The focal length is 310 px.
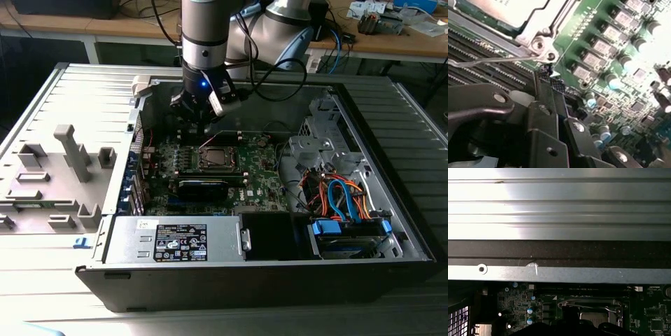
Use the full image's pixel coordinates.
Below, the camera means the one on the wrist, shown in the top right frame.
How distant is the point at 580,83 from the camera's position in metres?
0.21

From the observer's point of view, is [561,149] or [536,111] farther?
[536,111]

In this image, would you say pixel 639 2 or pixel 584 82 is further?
pixel 584 82

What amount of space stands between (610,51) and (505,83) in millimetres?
71

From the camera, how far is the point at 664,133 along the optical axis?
0.24 meters

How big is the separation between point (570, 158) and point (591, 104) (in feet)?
0.35

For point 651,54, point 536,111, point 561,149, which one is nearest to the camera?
point 561,149

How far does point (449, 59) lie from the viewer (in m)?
0.19

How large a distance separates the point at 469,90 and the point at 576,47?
4.22 inches

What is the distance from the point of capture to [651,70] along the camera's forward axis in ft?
0.70

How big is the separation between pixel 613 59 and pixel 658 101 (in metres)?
0.05

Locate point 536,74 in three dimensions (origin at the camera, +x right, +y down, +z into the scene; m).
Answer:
(-0.012, -0.005, 0.157)

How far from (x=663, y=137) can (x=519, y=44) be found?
0.429ft

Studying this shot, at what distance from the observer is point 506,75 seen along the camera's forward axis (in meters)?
0.20

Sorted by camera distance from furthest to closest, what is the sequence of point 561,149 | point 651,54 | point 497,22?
point 651,54 → point 497,22 → point 561,149

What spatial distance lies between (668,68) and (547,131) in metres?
0.14

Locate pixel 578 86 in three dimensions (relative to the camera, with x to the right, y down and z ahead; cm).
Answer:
(1.3, 0.2, 21.4)

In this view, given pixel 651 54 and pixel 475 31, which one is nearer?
pixel 475 31

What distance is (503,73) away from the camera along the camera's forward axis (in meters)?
0.20

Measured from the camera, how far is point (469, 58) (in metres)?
0.19

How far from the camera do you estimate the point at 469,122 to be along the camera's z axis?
0.324ft

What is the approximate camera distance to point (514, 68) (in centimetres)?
20.0

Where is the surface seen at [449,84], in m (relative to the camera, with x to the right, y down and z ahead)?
(-0.075, 0.000, 0.200)
